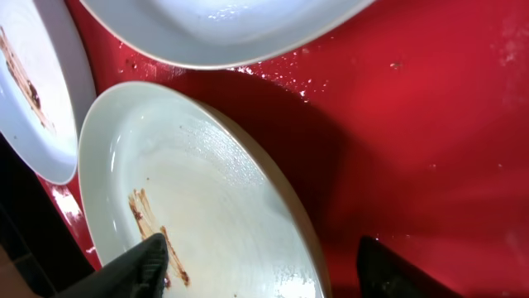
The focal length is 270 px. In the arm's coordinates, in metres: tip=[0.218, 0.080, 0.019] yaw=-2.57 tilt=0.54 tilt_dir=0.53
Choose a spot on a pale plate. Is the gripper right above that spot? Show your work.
Pale plate: pixel (162, 146)
Spot straight below the gripper: (297, 203)
Gap right in the image ≈ -0.078 m
Gap up in the image ≈ 0.013 m
Image right, in the arm's axes = (cos(yaw), sin(yaw)) = (cos(-2.57), sin(-2.57)) = (-0.841, -0.541)
Image up, in the arm's axes = (-sin(yaw), cos(yaw)) = (0.541, -0.841)
Move = gap right · image right + gap up · image up = -0.078 · (-0.841, -0.541) + 0.013 · (0.541, -0.841) = (0.073, 0.031) m
New position = tip + move = (0.218, 0.080) + (0.073, 0.031) = (0.291, 0.111) m
Distance to move = √(0.073² + 0.031²) = 0.079 m
Lined up (within 0.02 m)? 0.079 ≥ 0.02, so no
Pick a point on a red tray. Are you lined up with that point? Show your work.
Red tray: pixel (384, 112)
Spot straight below the gripper: (297, 203)
Gap right in the image ≈ 0.028 m
Gap up in the image ≈ 0.046 m
Image right, in the arm's axes = (cos(yaw), sin(yaw)) = (cos(-2.57), sin(-2.57)) = (-0.841, -0.541)
Image up, in the arm's axes = (-sin(yaw), cos(yaw)) = (0.541, -0.841)
Move = gap right · image right + gap up · image up = 0.028 · (-0.841, -0.541) + 0.046 · (0.541, -0.841) = (0.001, -0.054) m
New position = tip + move = (0.218, 0.080) + (0.001, -0.054) = (0.219, 0.026) m
Distance to move = √(0.001² + (-0.054)²) = 0.054 m
Lined up (within 0.02 m)? 0.054 ≥ 0.02, so no
